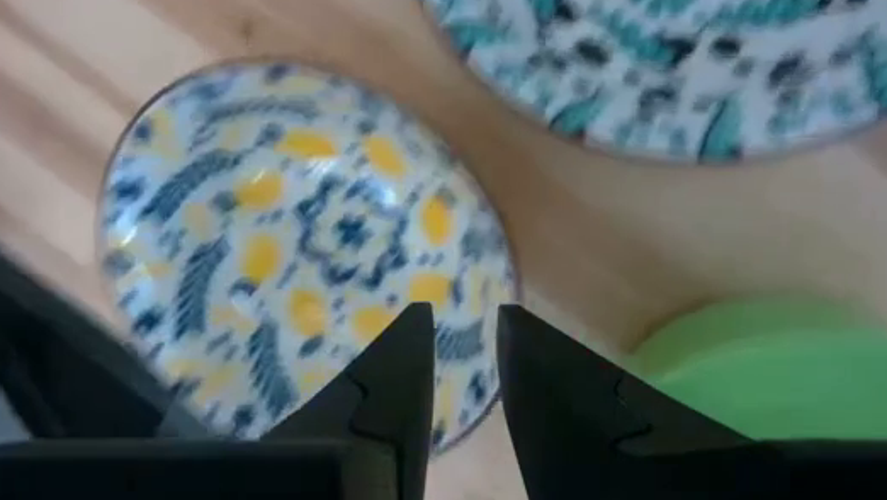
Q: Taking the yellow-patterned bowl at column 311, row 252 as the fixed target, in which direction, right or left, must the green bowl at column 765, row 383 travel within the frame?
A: left
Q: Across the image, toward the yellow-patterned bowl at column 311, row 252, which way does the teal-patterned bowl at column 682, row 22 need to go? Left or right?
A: left
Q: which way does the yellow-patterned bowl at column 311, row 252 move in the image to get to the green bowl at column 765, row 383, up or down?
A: down
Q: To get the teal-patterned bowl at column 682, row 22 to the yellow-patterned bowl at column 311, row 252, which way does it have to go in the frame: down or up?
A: down
